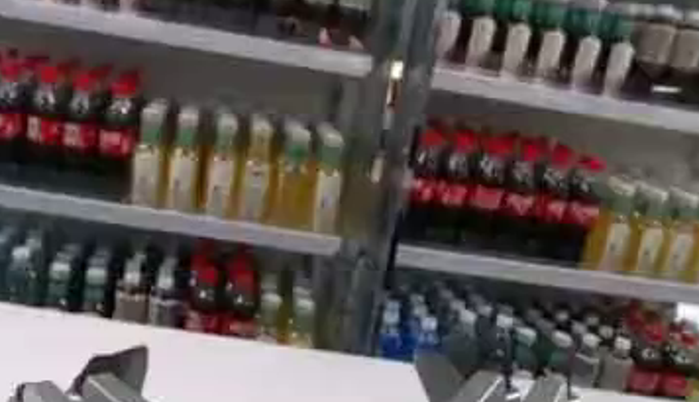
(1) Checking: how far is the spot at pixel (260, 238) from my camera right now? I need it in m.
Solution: around 1.27 m
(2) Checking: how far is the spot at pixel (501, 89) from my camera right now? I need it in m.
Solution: around 1.35 m
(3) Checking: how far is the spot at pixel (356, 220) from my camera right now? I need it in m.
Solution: around 1.27 m
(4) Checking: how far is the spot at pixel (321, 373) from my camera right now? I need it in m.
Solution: around 0.56 m
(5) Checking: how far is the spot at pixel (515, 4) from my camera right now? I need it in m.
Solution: around 1.38 m
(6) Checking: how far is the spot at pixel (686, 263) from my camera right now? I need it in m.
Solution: around 1.51 m
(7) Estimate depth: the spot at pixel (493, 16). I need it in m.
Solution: around 1.38 m
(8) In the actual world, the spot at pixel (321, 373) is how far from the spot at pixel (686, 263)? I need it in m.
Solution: around 1.20 m
